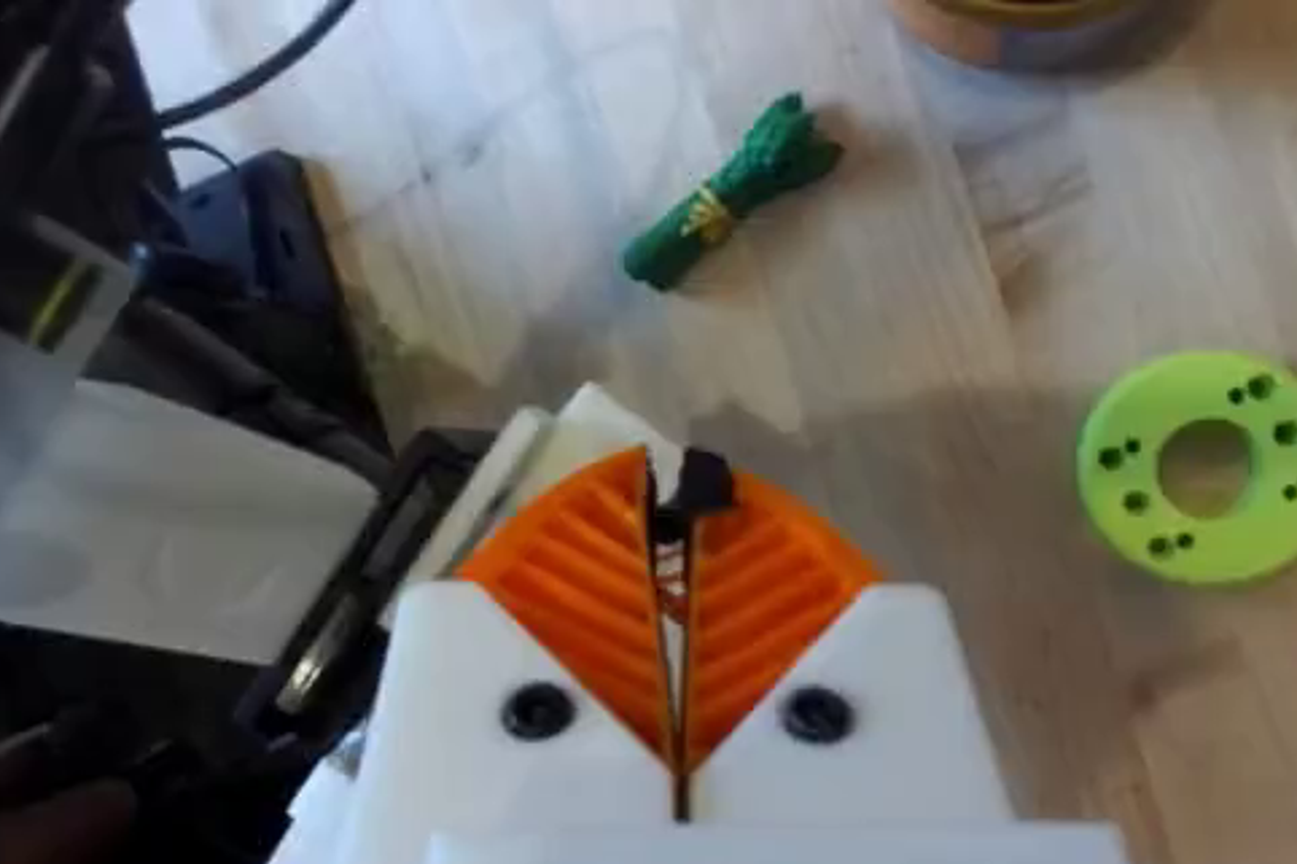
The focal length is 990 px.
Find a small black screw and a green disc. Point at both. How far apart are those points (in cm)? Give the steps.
Small black screw: at (542, 703), depth ≈ 13.4 cm
Green disc: at (1193, 388), depth ≈ 37.7 cm
Gap across the image ≈ 22.9 cm
Depth gap = 37.7 - 13.4 = 24.3 cm
Straight-line distance = √(gap across the image² + depth gap²) = √(22.9² + 24.3²) = 33.4 cm
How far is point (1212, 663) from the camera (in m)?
0.394
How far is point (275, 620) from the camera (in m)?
0.252
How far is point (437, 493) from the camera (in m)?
0.267
